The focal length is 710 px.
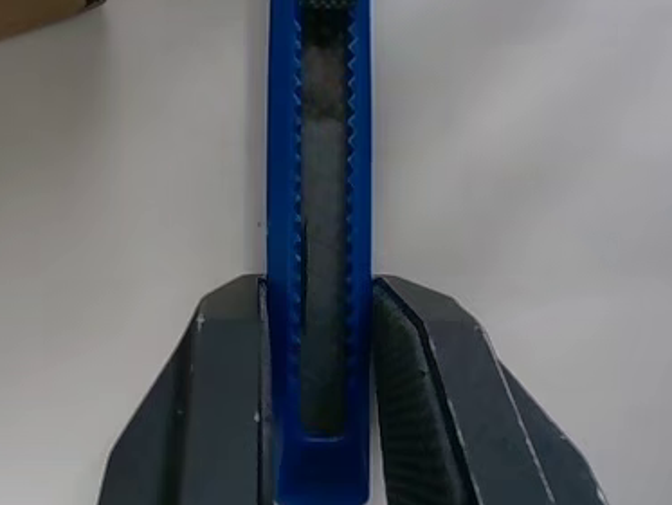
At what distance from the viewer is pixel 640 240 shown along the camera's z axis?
0.125 m

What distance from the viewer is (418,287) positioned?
0.090 metres

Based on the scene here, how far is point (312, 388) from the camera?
93mm

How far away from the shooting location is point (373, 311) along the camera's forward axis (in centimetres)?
9.2

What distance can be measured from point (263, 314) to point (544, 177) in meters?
0.065

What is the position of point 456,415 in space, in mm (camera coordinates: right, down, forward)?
(11, 15, 67)

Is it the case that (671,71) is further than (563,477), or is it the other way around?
(671,71)

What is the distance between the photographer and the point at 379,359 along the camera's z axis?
88 mm

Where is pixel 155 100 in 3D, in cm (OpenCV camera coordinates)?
(-3.0, -2.5, 11.4)

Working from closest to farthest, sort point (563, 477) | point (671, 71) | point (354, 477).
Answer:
point (563, 477)
point (354, 477)
point (671, 71)

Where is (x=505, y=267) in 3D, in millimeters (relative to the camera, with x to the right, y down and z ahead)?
(27, 2, 119)

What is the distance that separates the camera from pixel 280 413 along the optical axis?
0.304 ft

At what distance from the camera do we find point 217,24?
0.384 feet

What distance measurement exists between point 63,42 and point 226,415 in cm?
7.8

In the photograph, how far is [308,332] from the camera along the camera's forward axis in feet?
0.311

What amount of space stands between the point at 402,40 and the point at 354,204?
1.52 inches

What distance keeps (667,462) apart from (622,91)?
6.3 cm

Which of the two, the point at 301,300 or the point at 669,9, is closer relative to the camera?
the point at 301,300

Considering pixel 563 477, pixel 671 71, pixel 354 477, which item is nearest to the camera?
pixel 563 477

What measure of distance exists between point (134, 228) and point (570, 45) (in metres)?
0.082

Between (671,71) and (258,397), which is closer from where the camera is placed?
(258,397)

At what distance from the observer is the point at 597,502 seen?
63 mm
